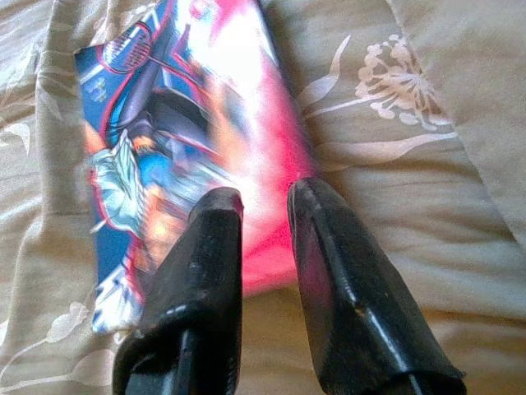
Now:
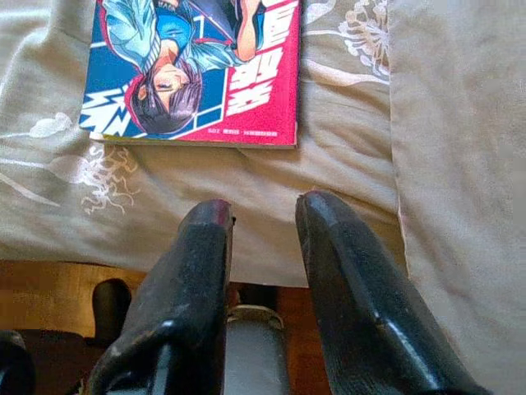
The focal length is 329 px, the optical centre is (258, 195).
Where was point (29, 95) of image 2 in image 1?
[39, 294]
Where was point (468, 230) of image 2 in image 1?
out of view
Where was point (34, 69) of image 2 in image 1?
[40, 263]
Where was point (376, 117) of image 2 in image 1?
[458, 185]
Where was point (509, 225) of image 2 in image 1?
out of view
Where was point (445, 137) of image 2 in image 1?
out of view
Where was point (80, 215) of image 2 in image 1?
out of view
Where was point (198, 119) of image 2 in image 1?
hidden
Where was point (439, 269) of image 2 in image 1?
out of view
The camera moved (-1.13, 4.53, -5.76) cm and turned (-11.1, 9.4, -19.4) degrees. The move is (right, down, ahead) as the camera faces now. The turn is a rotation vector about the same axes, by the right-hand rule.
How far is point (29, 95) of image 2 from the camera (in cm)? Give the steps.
Same point in image 1: (39, 294)
Lens distortion: small
With the camera's turn undone = (39, 294) rotated by (11.1, -9.4, 19.4) degrees = (-56, 141)
Parallax in x = -56 - 29 = -85 px
Pixels from centre = -56 - 258 = -314 px
Depth = (focal length * move right - pixels from centre * move ahead) / parallax = (329 * (-1.13) - (-314) * (-5.76)) / (-85) = (-371.77 - 1808.64) / (-85) = -2180.41 / (-85) = 25.7 cm
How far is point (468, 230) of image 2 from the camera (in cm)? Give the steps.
Same point in image 1: out of view, so can't triangulate
Depth ≈ 15.9 cm
